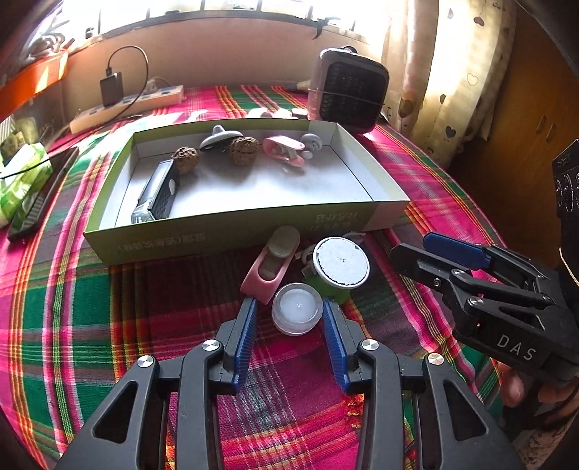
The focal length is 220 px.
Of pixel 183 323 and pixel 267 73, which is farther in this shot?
pixel 267 73

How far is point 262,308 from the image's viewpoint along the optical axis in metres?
0.13

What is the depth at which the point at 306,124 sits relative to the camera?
23.4cm

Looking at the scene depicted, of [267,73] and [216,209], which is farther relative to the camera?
[267,73]

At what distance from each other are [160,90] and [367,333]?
50.9 centimetres

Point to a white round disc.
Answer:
(342, 262)

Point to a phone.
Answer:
(43, 192)

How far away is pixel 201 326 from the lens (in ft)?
0.38

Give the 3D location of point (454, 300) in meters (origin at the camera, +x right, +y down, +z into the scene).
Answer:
(0.075, 0.025, 0.079)

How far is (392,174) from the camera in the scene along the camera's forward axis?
0.859ft

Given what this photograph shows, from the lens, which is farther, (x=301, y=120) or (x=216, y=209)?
(x=301, y=120)

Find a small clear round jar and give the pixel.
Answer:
[298,313]

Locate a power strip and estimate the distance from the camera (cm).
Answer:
(127, 109), 27.1 cm

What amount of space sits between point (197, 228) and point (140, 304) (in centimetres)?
6.2

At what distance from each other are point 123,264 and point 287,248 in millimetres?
116

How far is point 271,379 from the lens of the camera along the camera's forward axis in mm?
104

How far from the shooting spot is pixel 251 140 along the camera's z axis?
0.19 m

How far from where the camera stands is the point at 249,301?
0.11m

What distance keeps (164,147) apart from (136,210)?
0.12 m

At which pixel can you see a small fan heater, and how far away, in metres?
(349, 94), 0.258 metres

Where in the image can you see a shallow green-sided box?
(232, 231)

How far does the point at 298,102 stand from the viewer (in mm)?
396

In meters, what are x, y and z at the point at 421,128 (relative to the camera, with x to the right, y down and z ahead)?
(0.521, -0.461, 0.676)
